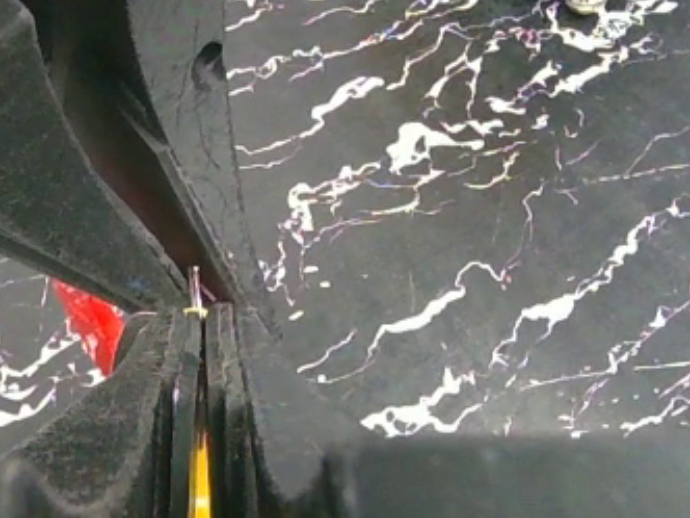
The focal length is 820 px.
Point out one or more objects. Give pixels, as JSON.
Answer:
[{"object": "red key", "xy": [88, 325]}, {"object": "yellow key", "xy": [202, 483]}]

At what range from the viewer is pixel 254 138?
0.491 m

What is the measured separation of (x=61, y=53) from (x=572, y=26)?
0.481m

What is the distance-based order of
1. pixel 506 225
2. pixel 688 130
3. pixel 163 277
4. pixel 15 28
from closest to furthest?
pixel 15 28 < pixel 163 277 < pixel 506 225 < pixel 688 130

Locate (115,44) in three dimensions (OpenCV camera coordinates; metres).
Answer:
(-0.034, -0.031, 0.115)

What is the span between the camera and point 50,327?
423mm

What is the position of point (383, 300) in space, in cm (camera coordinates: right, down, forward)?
(1.9, 2.2, 44.4)

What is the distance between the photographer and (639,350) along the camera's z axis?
0.441 metres

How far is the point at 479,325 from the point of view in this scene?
44.2 centimetres

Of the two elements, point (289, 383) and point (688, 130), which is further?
point (688, 130)

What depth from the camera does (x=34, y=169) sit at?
11.2 cm

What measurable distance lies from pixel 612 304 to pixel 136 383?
38.7cm

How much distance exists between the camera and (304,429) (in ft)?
0.291

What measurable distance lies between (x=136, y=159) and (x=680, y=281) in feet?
1.270

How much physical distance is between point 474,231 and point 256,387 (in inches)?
14.87

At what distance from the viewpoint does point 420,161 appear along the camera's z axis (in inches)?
19.28

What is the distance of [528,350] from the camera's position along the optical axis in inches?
17.18

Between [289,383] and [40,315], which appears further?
[40,315]
